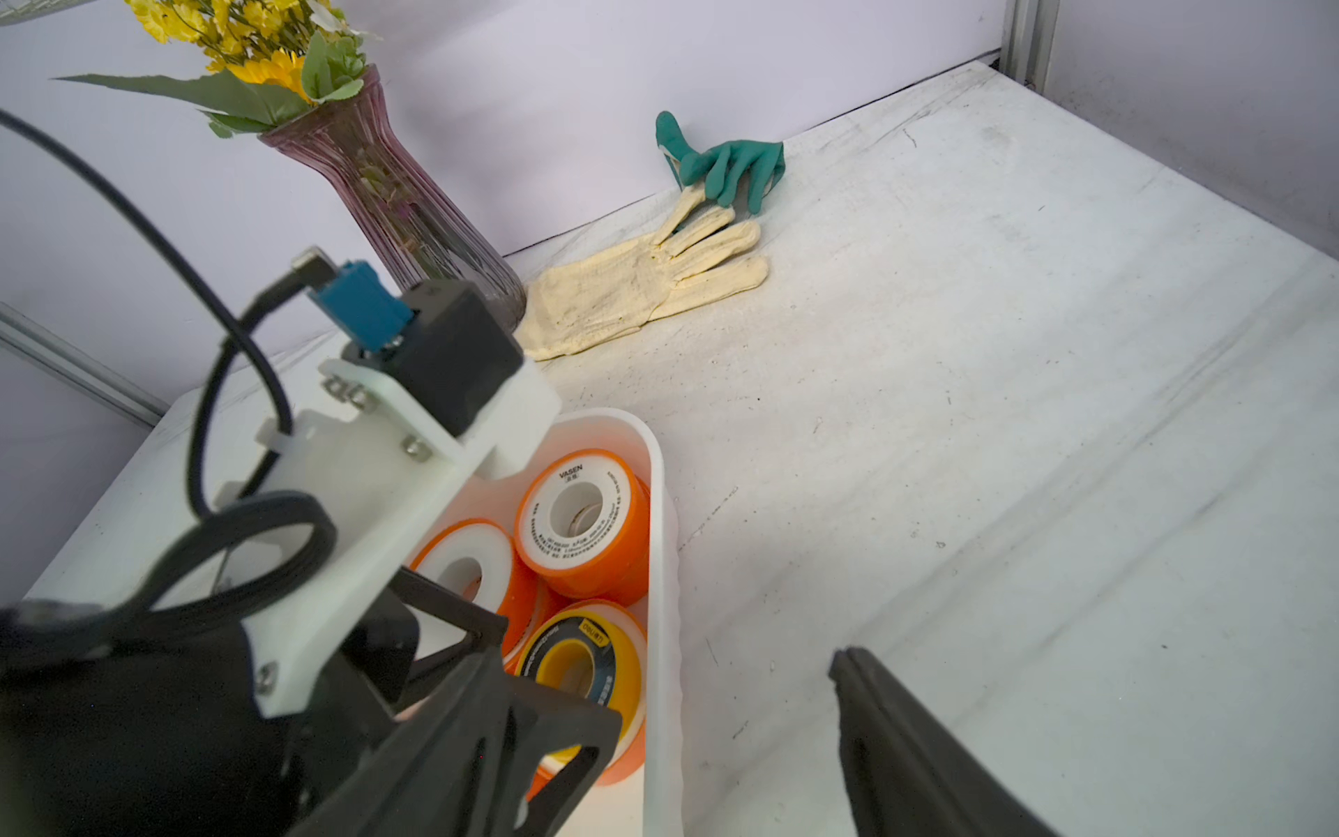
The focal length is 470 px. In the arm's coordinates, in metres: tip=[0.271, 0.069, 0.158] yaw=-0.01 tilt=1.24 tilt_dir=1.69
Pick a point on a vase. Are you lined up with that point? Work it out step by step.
Vase: pixel (429, 245)
Spot straight below the gripper: (786, 781)
Error right in the image: about -0.228 m
Error up in the image: about 0.348 m
Image right, in the arm's axes = (cos(yaw), sin(yaw)) = (cos(-0.01), sin(-0.01)) = (1.000, -0.010)
Image up, in the arm's axes = (-sin(yaw), cos(yaw)) = (0.010, 1.000)
Move = error right * image right + error up * image up = -0.228 * (1.000, -0.010) + 0.348 * (0.010, 1.000) = (-0.225, 0.350) m
Target = tip + move = (0.271, 0.069) + (-0.225, 0.350) = (0.046, 0.419) m
Distance to move = sqrt((-0.225)^2 + 0.350^2) = 0.416 m
Lined up (within 0.02 m)? 0.416 >= 0.02, so no
